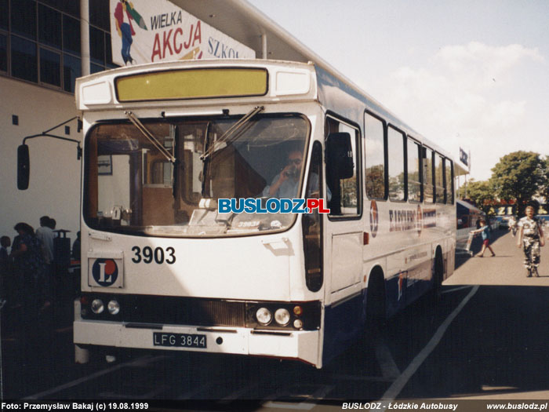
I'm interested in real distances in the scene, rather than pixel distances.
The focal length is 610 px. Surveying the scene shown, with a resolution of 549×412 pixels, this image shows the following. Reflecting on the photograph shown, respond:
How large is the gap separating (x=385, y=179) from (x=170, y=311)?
3576 mm

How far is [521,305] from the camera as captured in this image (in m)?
11.5

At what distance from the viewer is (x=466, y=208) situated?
54.5m

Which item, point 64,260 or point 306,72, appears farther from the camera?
point 64,260

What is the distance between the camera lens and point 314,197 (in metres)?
5.39

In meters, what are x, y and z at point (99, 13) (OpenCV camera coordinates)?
(-5.10, -5.59, 17.83)

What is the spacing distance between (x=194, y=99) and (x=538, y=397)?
4.20m

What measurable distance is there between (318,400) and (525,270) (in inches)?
612

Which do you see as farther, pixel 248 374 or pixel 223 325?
pixel 248 374

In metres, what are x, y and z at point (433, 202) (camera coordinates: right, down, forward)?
(2.97, -0.07, 11.45)

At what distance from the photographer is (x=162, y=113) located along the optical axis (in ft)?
18.5

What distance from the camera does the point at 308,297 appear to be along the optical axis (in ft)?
17.1

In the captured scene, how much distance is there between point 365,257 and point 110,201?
9.17 feet

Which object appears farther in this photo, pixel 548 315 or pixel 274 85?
pixel 548 315

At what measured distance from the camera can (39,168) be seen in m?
15.5

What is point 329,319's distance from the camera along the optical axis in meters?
5.52

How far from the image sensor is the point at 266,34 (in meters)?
21.5

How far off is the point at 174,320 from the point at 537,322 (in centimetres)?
656

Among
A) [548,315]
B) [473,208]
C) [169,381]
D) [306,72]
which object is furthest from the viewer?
[473,208]

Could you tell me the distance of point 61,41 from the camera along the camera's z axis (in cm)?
1650

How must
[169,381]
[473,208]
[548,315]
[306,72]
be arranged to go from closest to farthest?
[306,72] < [169,381] < [548,315] < [473,208]

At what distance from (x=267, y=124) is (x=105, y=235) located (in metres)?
1.87

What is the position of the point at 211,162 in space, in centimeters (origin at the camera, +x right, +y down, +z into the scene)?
(-56, -38, 542)
